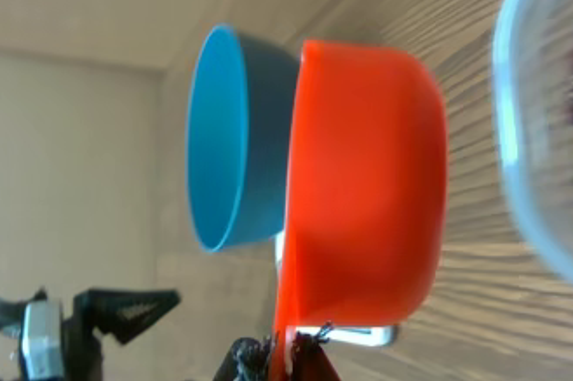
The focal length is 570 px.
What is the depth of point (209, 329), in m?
0.760
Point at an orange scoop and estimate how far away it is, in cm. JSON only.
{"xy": [337, 200], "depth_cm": 9.7}
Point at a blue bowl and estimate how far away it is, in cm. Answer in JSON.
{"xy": [220, 106], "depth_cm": 48.6}
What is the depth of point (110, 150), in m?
1.101
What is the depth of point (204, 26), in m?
0.868
